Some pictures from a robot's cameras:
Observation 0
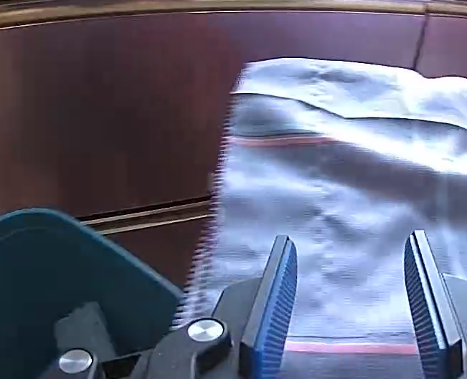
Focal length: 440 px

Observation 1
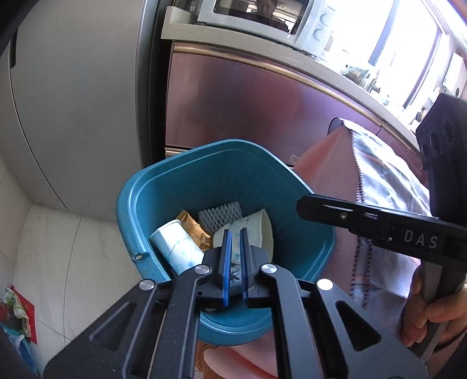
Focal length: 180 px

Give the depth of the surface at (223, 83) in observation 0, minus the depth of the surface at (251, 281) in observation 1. 467 mm
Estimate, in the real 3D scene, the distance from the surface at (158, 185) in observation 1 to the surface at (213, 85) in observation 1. 298 mm
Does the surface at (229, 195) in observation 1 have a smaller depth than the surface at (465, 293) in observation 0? no
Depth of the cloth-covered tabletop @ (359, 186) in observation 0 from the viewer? 245 mm
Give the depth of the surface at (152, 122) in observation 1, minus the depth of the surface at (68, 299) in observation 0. 139 mm
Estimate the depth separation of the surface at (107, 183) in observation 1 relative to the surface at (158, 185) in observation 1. 262 mm
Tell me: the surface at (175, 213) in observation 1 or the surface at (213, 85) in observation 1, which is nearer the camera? the surface at (175, 213) in observation 1
